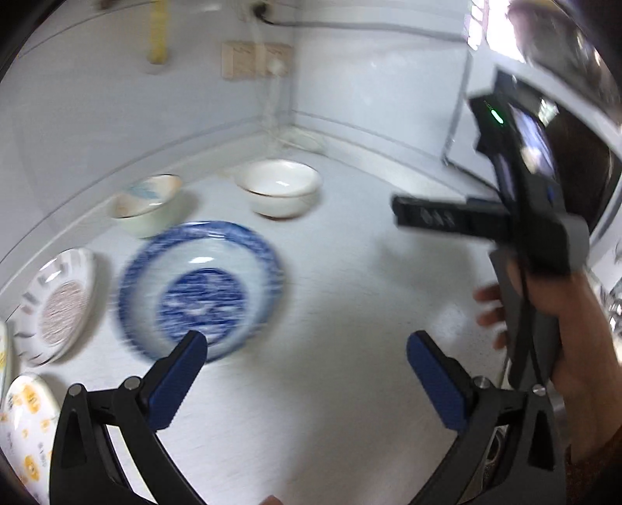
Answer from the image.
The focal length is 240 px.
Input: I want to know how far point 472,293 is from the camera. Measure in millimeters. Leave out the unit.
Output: 268
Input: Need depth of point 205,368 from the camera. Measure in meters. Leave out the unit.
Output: 0.189
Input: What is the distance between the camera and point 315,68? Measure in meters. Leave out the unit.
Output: 0.401
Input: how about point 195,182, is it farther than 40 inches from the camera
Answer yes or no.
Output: No
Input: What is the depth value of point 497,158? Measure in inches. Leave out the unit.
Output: 3.9
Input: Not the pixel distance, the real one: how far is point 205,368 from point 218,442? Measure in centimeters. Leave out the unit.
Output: 7.2
